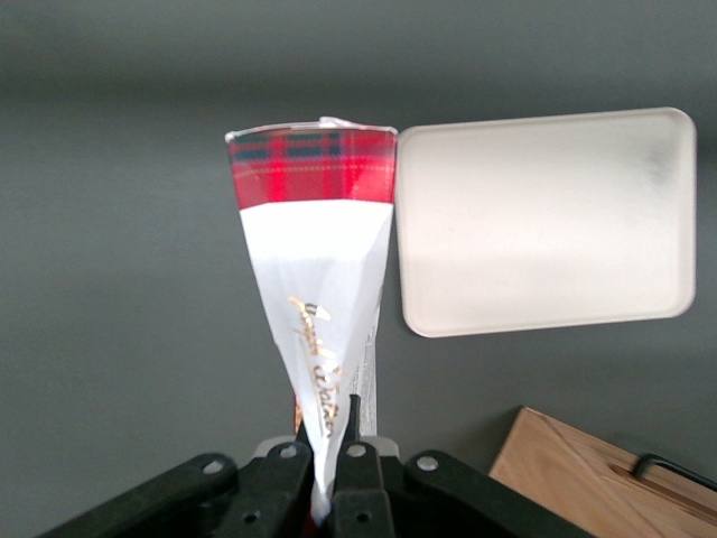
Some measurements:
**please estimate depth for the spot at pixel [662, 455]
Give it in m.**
0.595 meters

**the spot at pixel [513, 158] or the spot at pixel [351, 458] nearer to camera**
The spot at pixel [351, 458]

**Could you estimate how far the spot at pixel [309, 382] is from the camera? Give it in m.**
0.110 meters

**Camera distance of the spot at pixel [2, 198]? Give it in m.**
0.547 meters

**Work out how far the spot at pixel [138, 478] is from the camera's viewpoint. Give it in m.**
0.593 meters

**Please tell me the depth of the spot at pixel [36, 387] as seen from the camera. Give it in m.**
0.577 meters

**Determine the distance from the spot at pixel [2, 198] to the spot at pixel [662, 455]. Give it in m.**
0.936 meters

